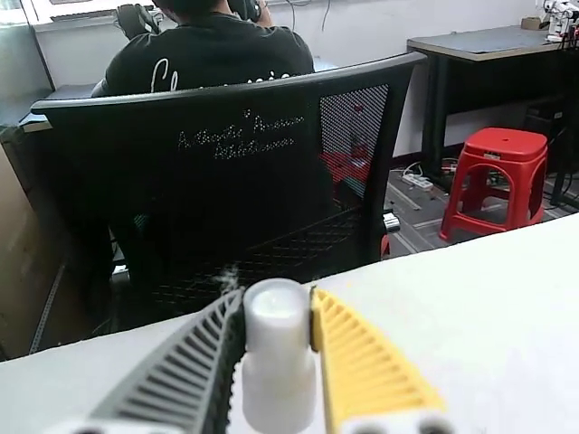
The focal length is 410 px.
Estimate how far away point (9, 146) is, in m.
1.263
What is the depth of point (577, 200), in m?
1.952
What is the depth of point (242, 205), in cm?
67.7
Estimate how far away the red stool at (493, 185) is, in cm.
163.5
